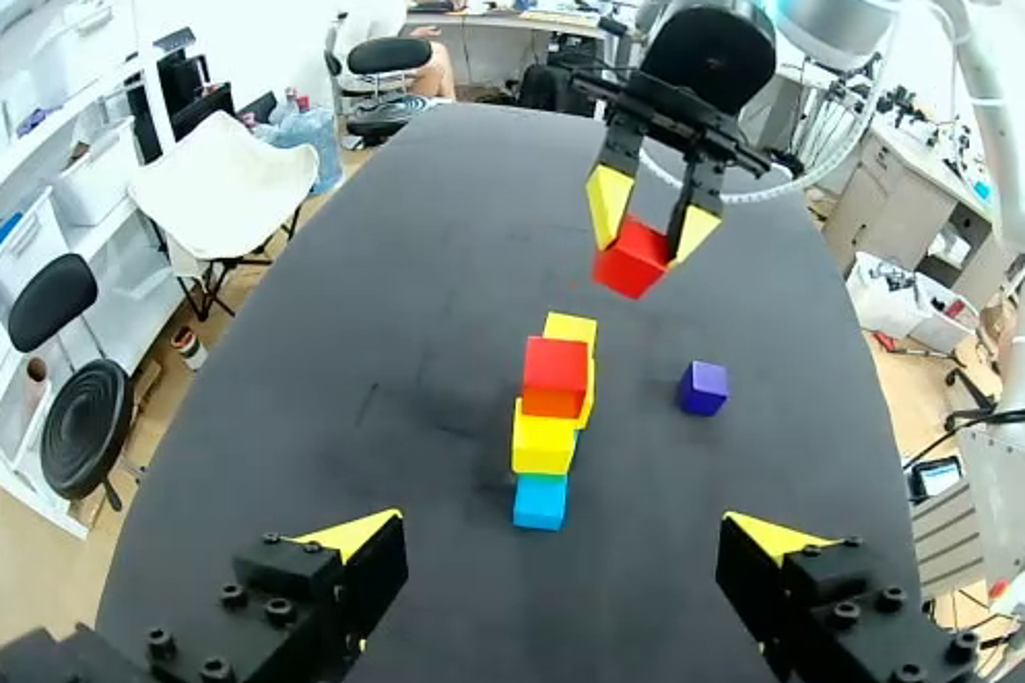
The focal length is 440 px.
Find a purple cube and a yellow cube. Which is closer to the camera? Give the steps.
Purple cube: at (702, 391), depth ≈ 32.3 cm
Yellow cube: at (543, 438), depth ≈ 21.6 cm
Depths: 21.6 < 32.3
Answer: yellow cube
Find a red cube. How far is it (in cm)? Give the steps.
Location: (555, 362)
Edges: (553, 415), (558, 341)
Span in the image = √((558 - 553)² + (415 - 341)²) = 74 px
Physical span ≈ 3.7 cm
Distance = focal length × physical span / span in the image = 440 × 3.7 / 74 = 22.0 cm
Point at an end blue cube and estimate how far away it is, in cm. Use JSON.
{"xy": [543, 494], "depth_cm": 25.7}
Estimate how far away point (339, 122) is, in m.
2.04
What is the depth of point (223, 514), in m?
0.23
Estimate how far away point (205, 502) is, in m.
0.24
